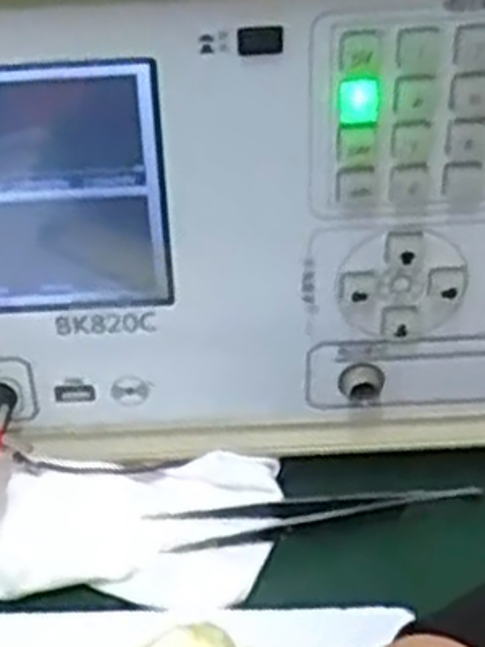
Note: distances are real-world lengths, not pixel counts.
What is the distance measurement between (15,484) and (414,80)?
0.640 ft

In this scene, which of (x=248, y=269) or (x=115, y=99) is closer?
(x=115, y=99)

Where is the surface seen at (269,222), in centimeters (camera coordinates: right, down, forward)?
(1.1, -4.3, 49.3)

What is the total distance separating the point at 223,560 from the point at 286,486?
0.130ft

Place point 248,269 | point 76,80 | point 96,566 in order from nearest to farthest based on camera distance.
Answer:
point 76,80
point 96,566
point 248,269

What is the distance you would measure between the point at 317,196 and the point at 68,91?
0.286 feet

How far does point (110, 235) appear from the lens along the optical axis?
15.13 inches

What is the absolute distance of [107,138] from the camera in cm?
36.4

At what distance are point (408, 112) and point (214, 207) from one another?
148mm

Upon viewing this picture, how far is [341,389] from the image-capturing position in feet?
1.387

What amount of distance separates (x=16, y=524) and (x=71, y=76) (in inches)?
6.19

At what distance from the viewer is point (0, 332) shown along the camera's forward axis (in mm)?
402

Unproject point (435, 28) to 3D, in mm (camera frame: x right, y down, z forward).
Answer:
(56, -87, 344)

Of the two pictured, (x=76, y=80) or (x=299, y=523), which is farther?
(x=299, y=523)

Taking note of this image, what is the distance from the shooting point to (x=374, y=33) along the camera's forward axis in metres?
0.344

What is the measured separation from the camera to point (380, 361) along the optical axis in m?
0.416

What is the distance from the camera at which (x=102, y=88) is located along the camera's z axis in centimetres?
35.3

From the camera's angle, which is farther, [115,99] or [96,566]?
[96,566]

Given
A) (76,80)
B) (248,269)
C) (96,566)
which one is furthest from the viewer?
(248,269)

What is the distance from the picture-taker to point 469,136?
14.29 inches

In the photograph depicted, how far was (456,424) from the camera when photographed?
1.407 ft

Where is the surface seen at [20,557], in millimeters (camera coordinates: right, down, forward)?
(-78, 82, 393)

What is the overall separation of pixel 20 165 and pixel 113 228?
1.49 inches
